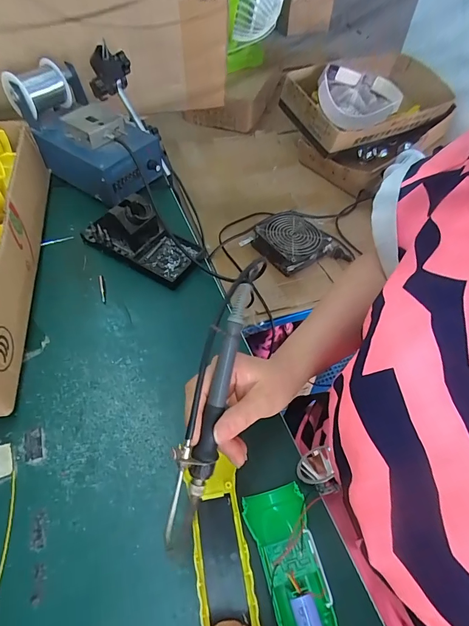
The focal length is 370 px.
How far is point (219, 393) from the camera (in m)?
0.263
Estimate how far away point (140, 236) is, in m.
0.443
